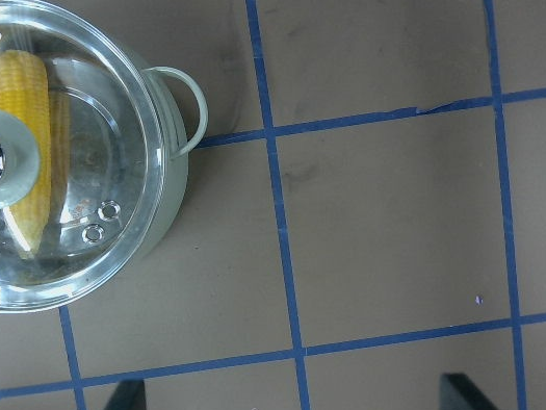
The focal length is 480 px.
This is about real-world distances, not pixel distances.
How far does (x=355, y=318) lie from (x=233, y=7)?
34.7 cm

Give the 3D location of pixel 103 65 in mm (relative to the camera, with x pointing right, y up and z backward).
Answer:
(-131, 108, -367)

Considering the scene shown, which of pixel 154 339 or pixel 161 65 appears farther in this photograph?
pixel 154 339

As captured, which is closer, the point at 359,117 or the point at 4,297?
the point at 4,297

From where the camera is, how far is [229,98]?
0.490 meters

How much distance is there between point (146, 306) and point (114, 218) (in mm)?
143

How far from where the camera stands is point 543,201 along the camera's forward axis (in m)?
0.515

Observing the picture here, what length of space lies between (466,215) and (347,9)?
24.6cm

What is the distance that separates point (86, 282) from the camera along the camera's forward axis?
1.228 feet

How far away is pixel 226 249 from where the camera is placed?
507mm

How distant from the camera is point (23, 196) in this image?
0.332 metres

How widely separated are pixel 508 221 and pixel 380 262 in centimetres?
14.2

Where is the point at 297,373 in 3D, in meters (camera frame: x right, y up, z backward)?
(0.027, -0.183, -0.525)

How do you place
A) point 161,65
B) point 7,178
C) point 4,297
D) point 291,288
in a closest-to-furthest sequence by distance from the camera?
point 7,178, point 4,297, point 161,65, point 291,288

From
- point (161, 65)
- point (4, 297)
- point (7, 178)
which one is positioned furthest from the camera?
point (161, 65)

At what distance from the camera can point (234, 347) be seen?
0.519 m

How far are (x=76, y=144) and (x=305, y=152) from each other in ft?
0.727

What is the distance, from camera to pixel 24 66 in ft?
1.286

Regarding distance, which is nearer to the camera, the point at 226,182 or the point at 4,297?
the point at 4,297

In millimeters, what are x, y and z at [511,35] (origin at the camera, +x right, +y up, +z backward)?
(242, 172, -495)

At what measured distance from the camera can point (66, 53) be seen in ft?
1.288

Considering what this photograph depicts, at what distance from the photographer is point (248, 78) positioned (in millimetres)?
488

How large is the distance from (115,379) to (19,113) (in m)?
0.297
